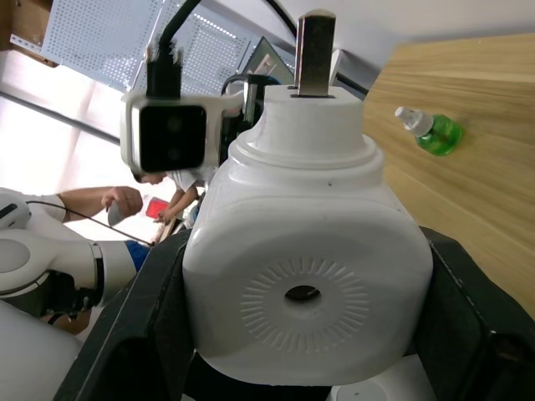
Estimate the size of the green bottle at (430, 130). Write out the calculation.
Actual size: about 8.1 cm
Edge pixels: (395, 111), (457, 145)
Apparent size = sqrt((457 - 395)^2 + (145 - 111)^2) = 71 px
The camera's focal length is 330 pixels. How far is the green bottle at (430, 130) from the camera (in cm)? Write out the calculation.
Distance from the camera = focal length * actual size / apparent size = 330 * 8.1 / 71 = 37.6 cm
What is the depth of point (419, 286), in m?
0.071
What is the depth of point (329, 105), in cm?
6.6
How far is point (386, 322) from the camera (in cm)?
7.6
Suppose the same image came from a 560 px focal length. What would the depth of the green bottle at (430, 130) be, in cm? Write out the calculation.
Distance from the camera = focal length * actual size / apparent size = 560 * 8.1 / 71 = 63.9 cm
